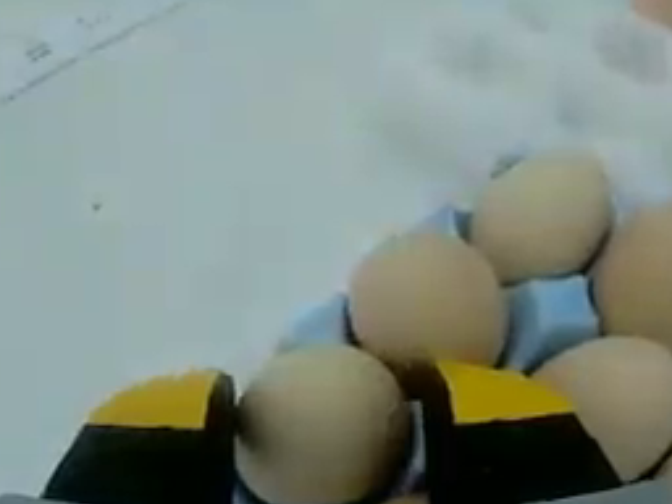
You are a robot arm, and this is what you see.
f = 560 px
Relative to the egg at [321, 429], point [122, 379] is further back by 7.0 centimetres.
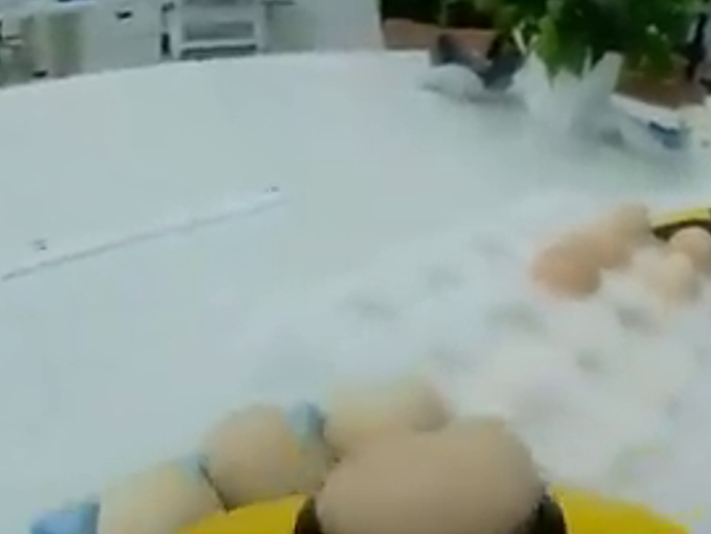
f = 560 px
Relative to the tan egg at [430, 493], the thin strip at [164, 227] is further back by 30.8 centimetres.
